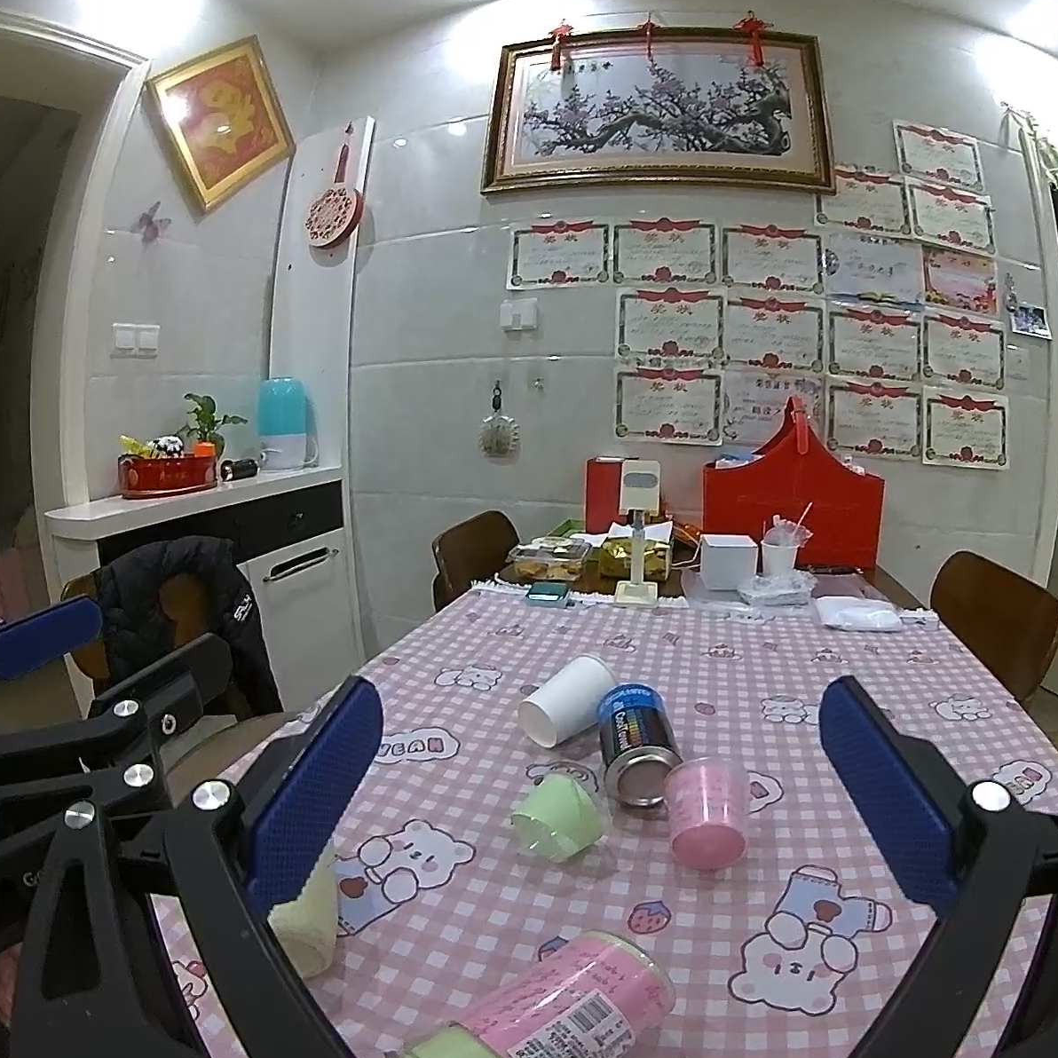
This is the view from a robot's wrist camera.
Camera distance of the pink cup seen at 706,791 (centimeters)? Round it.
36
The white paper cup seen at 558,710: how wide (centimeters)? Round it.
6
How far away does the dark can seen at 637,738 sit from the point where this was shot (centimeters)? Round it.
42
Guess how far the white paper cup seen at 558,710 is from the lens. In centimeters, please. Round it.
49
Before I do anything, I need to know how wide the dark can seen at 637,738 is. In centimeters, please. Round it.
6
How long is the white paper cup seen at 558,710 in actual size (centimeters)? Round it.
10
